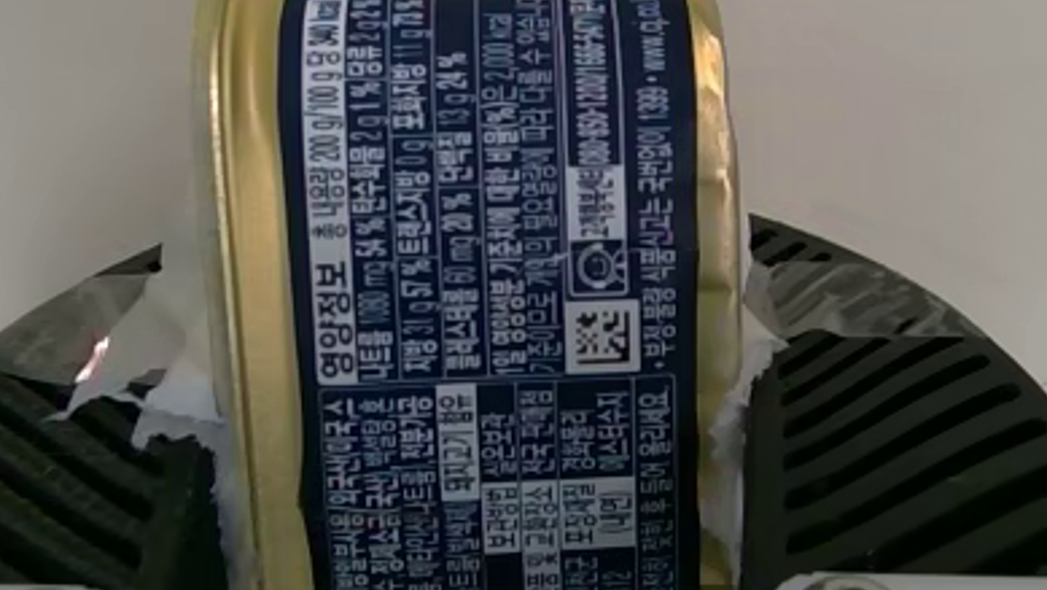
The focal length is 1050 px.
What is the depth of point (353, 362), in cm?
9.6
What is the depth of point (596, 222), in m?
0.097
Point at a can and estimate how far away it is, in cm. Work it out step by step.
Location: (491, 402)
Edge pixels: (220, 410), (713, 419)
Apparent span = sqrt((713 - 220)**2 + (419 - 410)**2) = 493 px
Actual span ~ 4.5 cm
Distance = focal length * actual span / apparent span = 1050 * 4.5 / 493 = 9.6 cm
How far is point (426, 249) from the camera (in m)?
0.096
